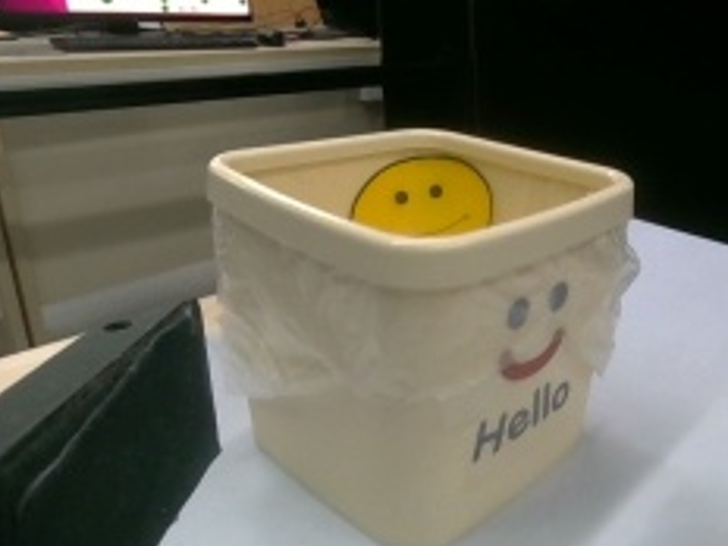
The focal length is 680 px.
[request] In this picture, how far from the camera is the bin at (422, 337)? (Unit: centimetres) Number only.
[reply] 24.3
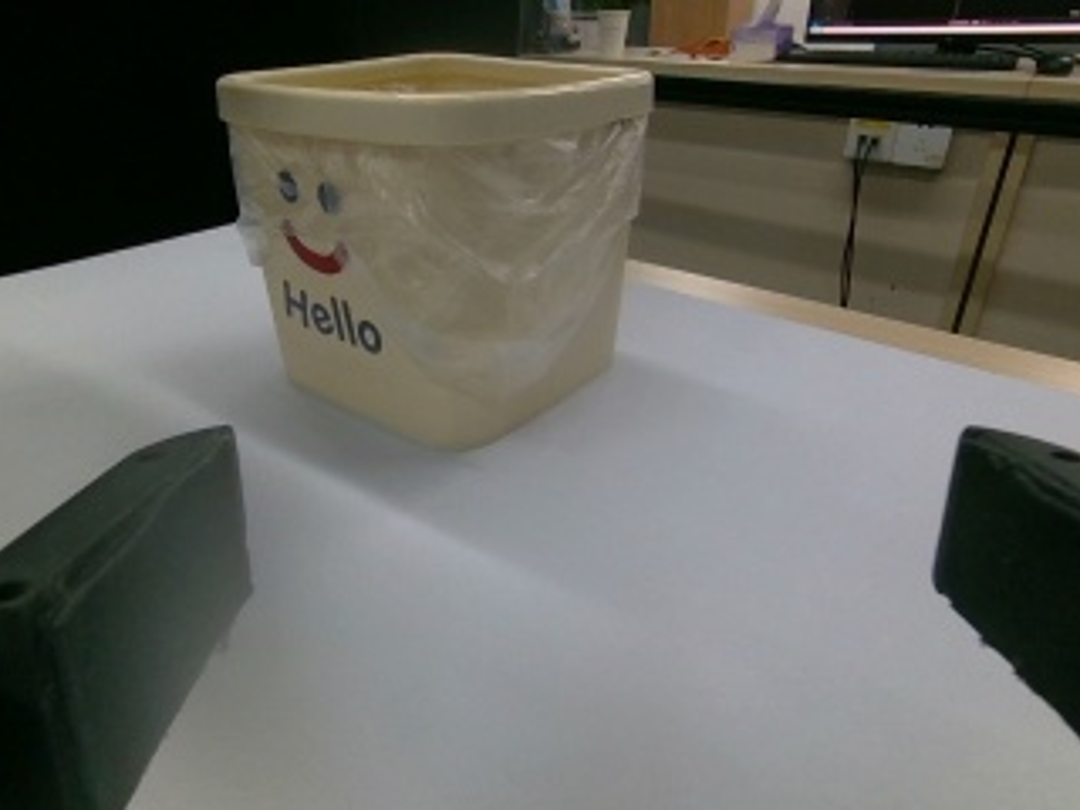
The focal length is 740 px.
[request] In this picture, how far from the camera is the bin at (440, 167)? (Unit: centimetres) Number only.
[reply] 26.1
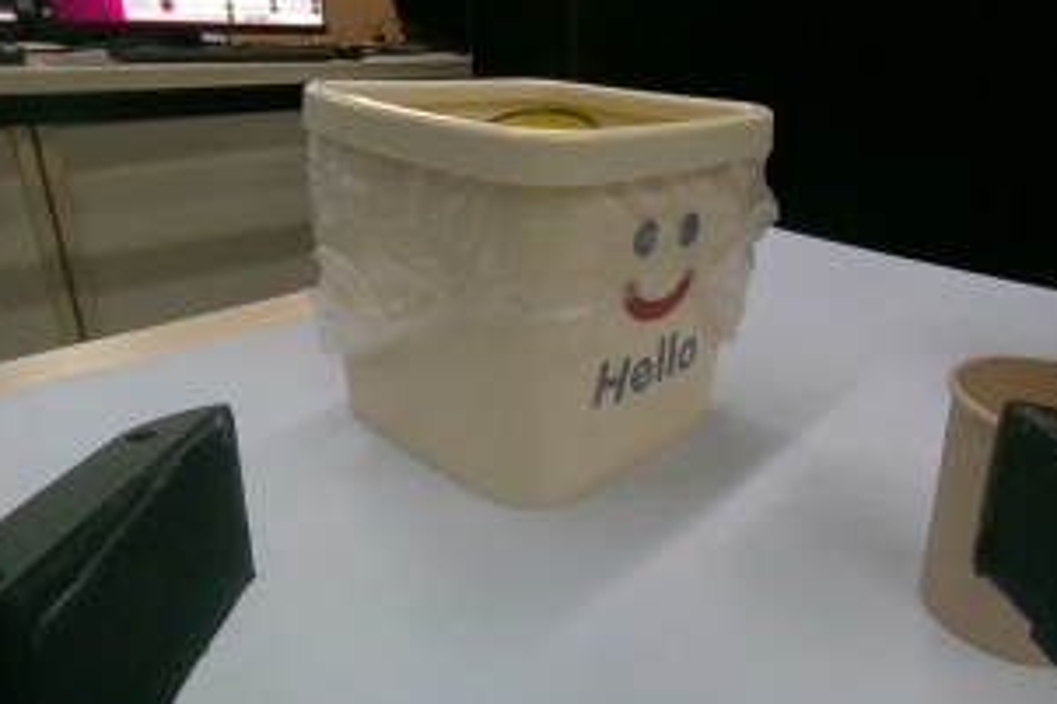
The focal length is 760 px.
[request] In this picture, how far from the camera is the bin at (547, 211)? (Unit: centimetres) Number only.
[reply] 24.3
